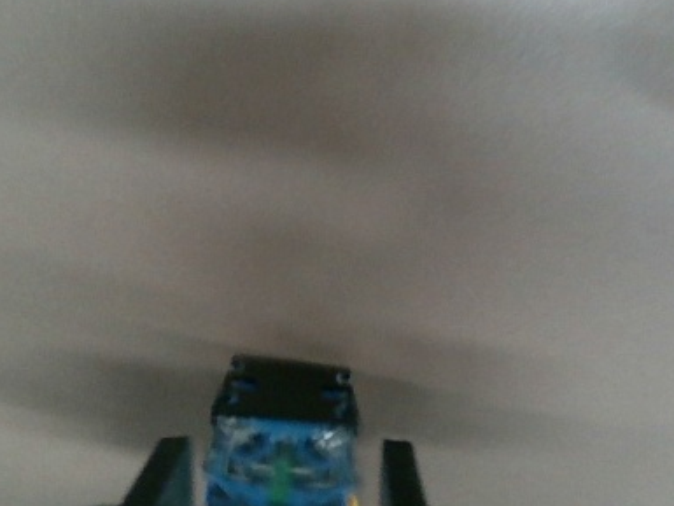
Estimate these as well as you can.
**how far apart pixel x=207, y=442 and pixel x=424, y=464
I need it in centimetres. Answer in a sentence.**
As the crow flies, pixel x=207, y=442 to pixel x=424, y=464 is 6.1 centimetres.

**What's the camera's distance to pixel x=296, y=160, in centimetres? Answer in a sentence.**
Along the camera's viewing axis, pixel x=296, y=160 is 16.0 centimetres out.

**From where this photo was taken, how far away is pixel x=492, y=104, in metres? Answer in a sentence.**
The z-distance from the camera to pixel x=492, y=104 is 0.154 metres.

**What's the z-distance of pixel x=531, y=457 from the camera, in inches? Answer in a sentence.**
The depth of pixel x=531, y=457 is 7.5 inches.

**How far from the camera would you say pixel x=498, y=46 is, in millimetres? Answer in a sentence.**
From the viewpoint of this photo, pixel x=498, y=46 is 149 millimetres away.

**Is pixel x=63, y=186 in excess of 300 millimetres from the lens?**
no

